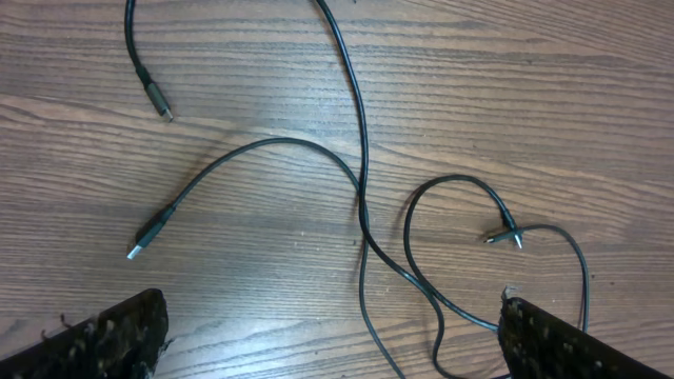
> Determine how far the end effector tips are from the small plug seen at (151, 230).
around 215 millimeters
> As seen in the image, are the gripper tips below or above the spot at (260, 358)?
above
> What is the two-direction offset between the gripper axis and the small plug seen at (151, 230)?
left 141 millimeters; down 68 millimeters
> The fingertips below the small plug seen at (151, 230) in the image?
yes
